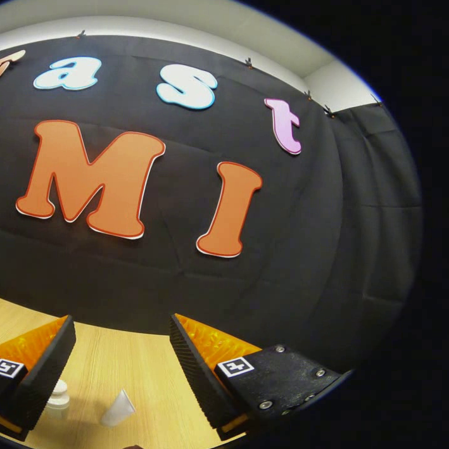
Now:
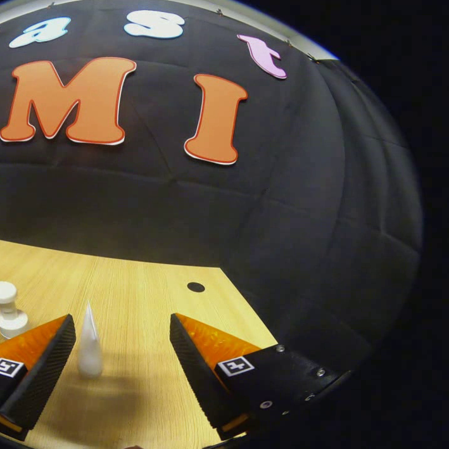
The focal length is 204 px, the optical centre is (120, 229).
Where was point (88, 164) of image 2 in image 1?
[104, 252]
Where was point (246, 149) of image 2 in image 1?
[250, 240]
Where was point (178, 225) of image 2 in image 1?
[179, 308]
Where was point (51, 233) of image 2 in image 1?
[58, 306]
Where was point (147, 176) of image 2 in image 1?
[158, 268]
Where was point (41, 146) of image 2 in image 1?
[59, 228]
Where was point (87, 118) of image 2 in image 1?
[109, 207]
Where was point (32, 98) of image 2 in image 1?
[54, 170]
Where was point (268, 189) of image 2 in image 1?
[264, 274]
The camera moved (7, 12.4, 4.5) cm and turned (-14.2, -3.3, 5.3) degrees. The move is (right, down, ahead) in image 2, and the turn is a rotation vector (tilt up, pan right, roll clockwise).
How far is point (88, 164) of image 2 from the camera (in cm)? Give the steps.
Same point in image 1: (104, 252)
Lens distortion: too large to triangulate
Estimated depth ≈ 48.7 cm
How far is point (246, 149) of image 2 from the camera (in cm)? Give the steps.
Same point in image 1: (250, 240)
Lens distortion: too large to triangulate
Estimated depth ≈ 43.2 cm
